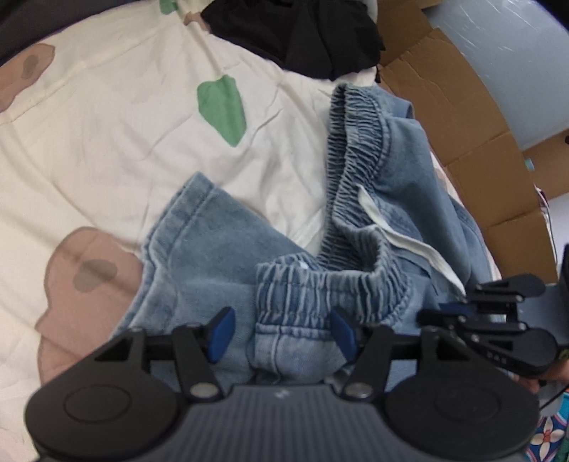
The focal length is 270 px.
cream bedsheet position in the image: <106, 141>
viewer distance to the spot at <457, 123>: 44.8 centimeters
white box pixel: no white box in this image
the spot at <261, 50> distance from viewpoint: 23.2 centimeters
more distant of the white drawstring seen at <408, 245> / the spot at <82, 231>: the white drawstring seen at <408, 245>
